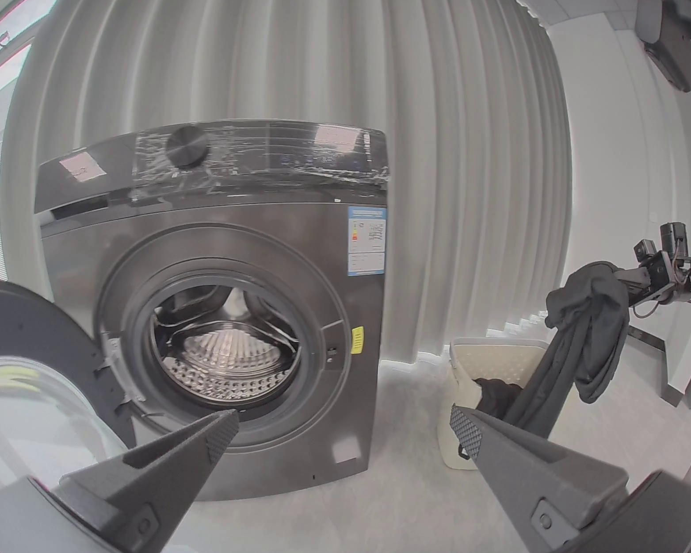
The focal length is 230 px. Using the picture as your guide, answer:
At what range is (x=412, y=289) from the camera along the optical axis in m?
1.00

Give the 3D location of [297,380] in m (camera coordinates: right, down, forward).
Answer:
(-0.090, 0.194, 0.398)

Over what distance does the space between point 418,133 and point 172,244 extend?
3.116ft

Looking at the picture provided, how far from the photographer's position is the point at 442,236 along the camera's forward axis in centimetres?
101.6

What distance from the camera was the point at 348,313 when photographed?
389mm

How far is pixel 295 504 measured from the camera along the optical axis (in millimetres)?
430

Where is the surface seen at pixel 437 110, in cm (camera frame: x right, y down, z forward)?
(39.2, -71.4, 83.2)

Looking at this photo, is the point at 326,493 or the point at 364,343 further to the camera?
the point at 326,493

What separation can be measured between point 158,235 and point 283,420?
0.40 meters

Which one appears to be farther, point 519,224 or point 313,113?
point 519,224

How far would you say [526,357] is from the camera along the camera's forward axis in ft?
2.09

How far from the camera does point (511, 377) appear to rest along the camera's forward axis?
66.1 cm

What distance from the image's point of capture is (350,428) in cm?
45.9

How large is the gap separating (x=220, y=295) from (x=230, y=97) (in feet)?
2.22

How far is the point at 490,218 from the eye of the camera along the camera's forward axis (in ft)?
3.70

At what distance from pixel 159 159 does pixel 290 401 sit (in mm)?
456

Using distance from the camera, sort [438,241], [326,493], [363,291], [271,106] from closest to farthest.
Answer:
1. [363,291]
2. [326,493]
3. [271,106]
4. [438,241]

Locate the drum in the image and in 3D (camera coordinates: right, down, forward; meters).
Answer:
(226, 360), at (-0.347, 0.239, 0.589)
